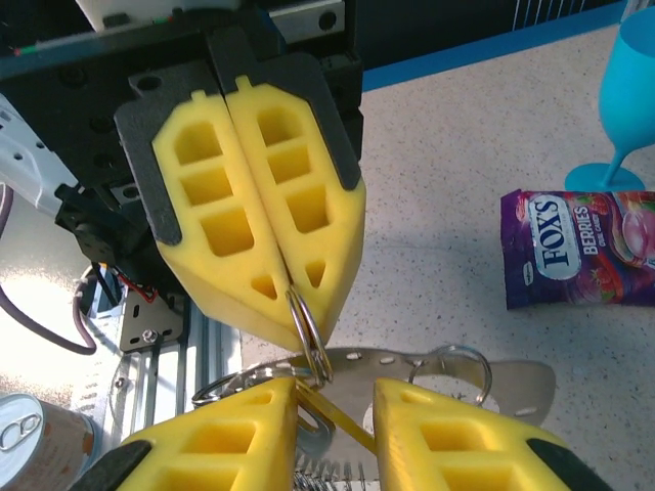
If this photo were rotated 360 degrees, which side would the blue cup at pixel 626,101 be on, right or left?
a: left b: right
=> b
To keep the purple candy packet at pixel 576,248 in the shot while discarding one half, left or right, which half goes?
a: left b: right
=> a
